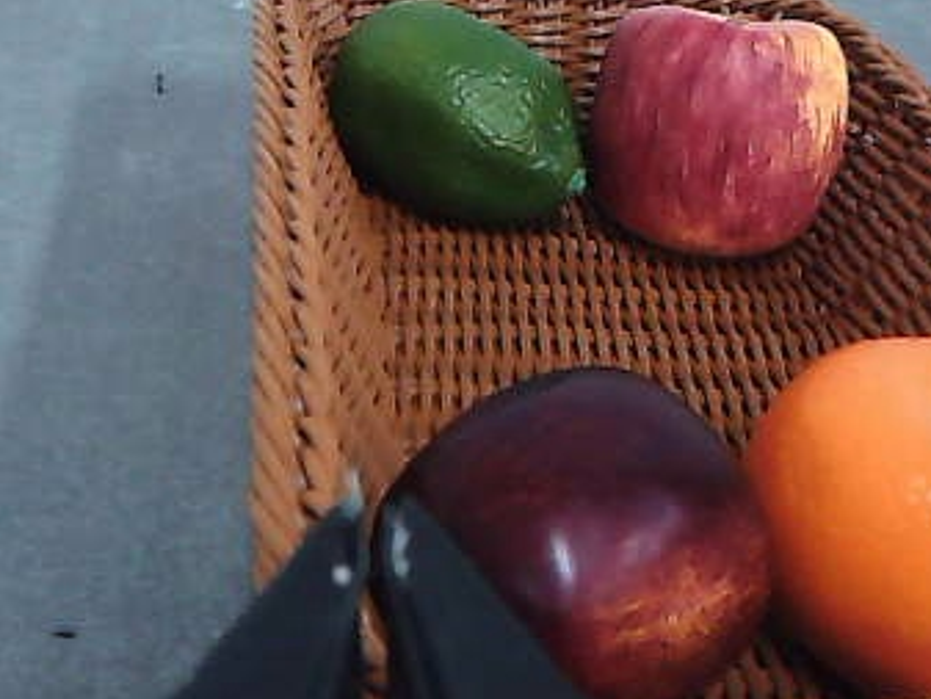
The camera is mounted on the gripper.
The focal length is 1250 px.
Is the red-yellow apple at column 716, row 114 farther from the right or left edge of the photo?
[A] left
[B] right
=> A
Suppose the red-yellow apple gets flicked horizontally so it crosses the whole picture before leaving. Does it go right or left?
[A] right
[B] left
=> B
